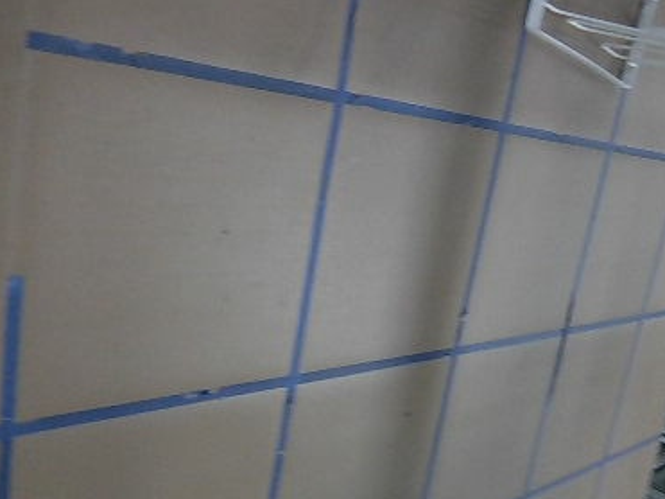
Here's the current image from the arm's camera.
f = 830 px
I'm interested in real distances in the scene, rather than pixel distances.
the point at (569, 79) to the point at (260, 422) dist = 493 millimeters
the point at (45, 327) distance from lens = 536 millimeters
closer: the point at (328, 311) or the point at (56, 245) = the point at (56, 245)
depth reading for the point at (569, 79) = 891 millimeters
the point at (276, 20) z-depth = 598 millimeters
